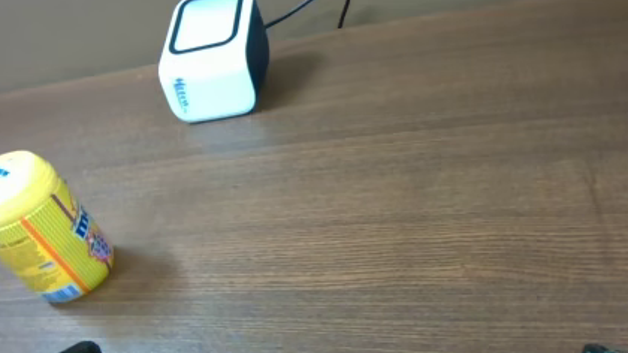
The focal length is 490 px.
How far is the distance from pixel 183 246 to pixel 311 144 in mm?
131

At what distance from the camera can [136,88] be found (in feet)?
1.98

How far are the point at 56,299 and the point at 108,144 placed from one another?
0.21 meters

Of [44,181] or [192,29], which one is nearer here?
[44,181]

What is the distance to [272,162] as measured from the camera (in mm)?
399

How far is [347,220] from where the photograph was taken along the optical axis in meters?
0.32

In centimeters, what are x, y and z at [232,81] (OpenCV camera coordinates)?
(-7.4, -8.7, 45.2)

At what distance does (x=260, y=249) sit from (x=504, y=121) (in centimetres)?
20.1

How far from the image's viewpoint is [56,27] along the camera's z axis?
672 mm

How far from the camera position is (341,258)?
296 mm

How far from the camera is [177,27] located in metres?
0.49

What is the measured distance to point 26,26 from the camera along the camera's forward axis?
679 mm

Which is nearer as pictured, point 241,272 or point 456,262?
point 456,262

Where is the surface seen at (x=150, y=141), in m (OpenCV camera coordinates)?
(-0.160, -0.034, 0.487)

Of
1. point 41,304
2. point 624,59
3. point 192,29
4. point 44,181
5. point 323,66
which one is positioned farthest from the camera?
point 323,66

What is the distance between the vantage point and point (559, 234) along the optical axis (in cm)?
26.3

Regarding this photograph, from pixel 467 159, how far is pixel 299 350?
17.4cm

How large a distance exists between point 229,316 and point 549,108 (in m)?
0.27

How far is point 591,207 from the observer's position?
271 millimetres

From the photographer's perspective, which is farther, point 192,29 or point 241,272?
point 192,29

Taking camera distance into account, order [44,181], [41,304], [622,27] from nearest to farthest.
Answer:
[44,181], [41,304], [622,27]

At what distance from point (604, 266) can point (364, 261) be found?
129 millimetres

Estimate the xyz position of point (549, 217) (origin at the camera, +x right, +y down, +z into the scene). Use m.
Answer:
(0.137, 0.024, 0.274)
